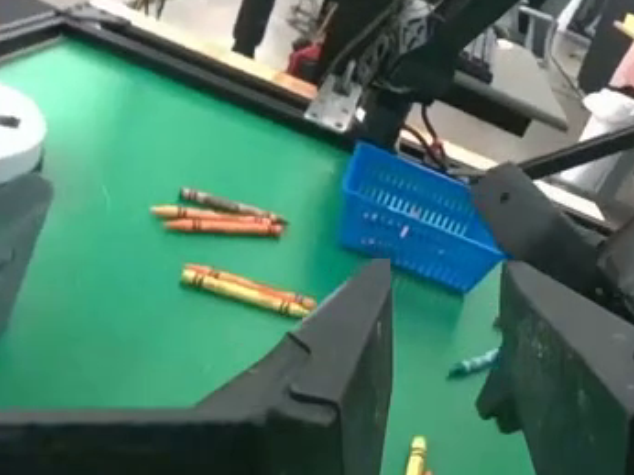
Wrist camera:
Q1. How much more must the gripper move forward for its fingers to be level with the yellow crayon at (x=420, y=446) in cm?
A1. Roughly 18 cm ahead of the tips.

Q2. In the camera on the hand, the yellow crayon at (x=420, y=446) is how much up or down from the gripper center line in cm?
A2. It's 21 cm down.

